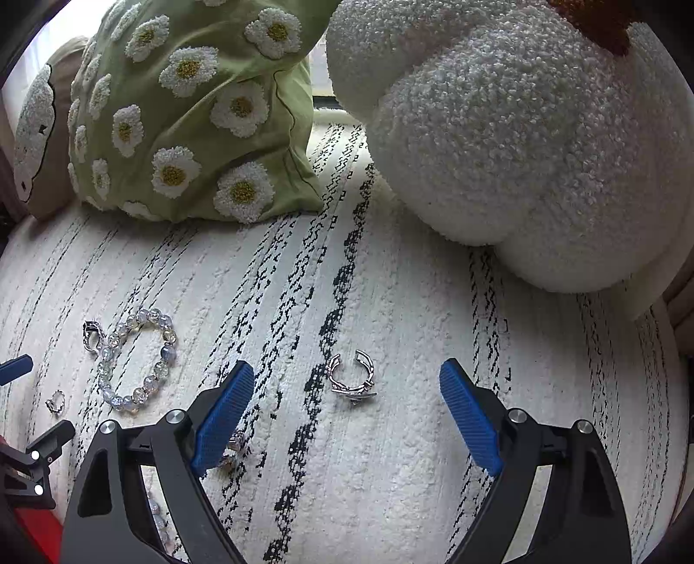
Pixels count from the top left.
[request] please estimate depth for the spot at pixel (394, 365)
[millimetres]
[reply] It's 138mm away.
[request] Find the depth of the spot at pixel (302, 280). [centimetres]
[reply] Depth: 16.9cm.
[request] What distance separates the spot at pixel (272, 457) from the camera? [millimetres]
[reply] Somewhere near 111mm.
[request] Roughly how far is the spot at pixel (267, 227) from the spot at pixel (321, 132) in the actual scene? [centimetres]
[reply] Looks like 17.3cm.
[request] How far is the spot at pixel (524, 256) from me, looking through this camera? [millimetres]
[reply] The depth is 137mm.
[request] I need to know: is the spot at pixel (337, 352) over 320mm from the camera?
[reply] No.
